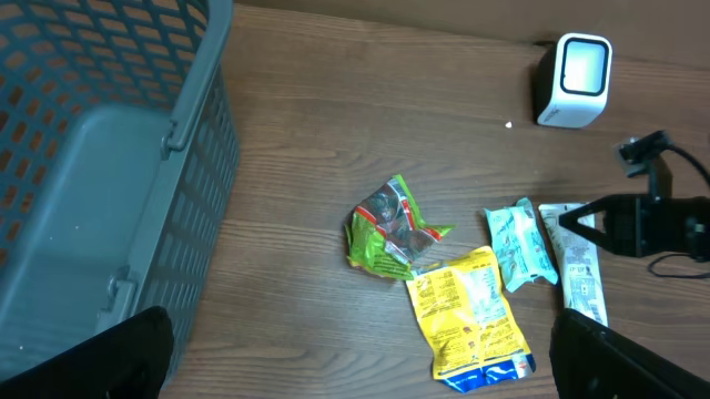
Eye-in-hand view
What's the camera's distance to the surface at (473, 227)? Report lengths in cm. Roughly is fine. Somewhere near 54 centimeters.
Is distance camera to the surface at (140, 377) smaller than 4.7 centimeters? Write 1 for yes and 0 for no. 0
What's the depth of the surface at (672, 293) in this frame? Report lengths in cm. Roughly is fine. I'd estimate 54 centimeters.
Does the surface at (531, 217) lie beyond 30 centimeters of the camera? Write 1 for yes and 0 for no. 1
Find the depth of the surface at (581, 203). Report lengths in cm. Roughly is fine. It's 56 centimeters away.
